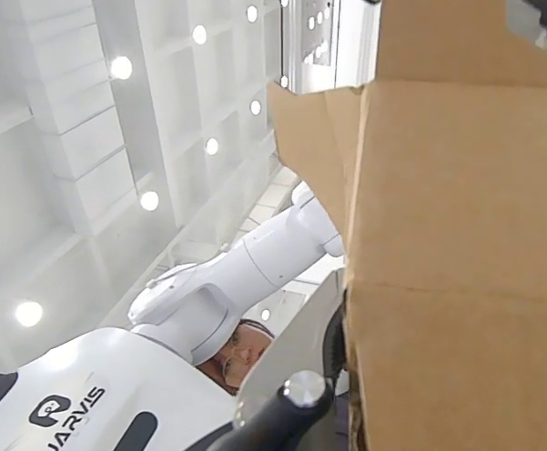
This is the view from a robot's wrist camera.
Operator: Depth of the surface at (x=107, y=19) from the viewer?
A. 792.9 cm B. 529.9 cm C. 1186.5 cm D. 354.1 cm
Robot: B.
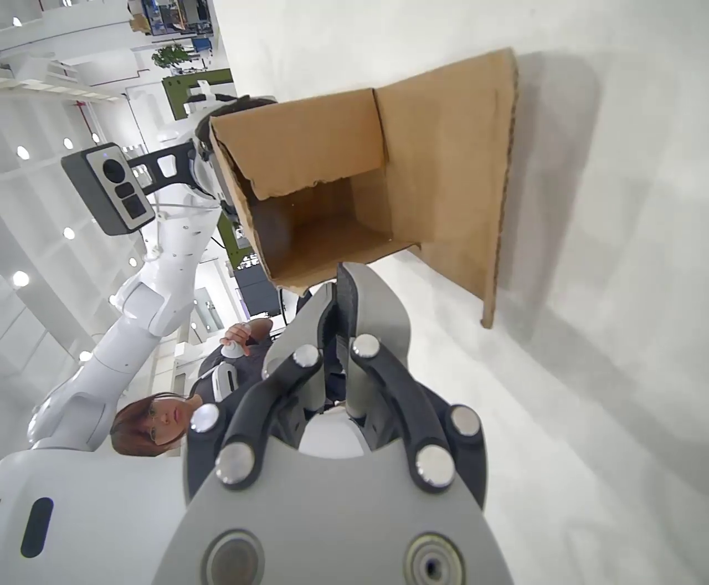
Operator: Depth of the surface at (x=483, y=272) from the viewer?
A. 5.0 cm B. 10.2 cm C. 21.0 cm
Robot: B.
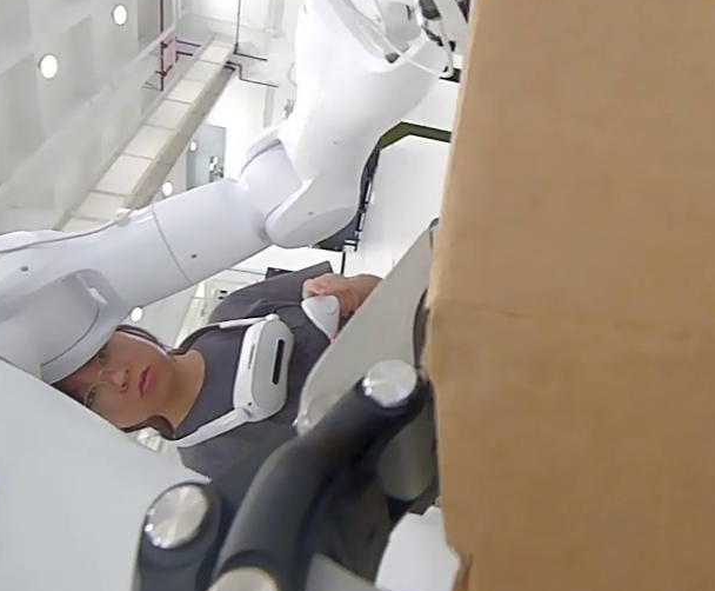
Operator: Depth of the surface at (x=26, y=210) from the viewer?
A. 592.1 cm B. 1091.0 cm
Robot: A.
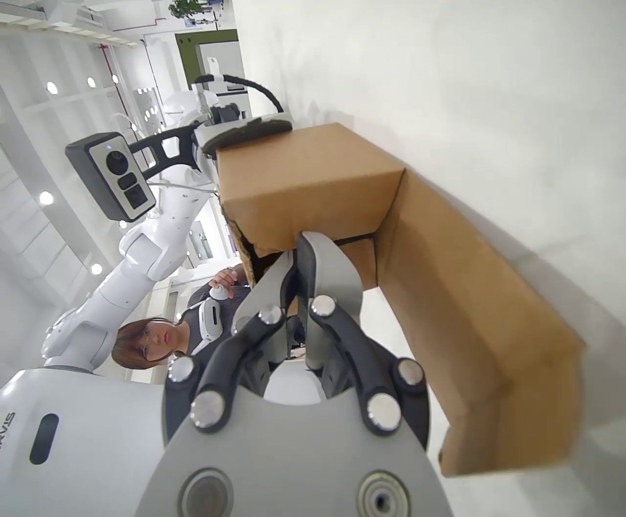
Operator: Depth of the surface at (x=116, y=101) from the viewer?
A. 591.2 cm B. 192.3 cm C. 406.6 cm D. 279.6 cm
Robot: A.
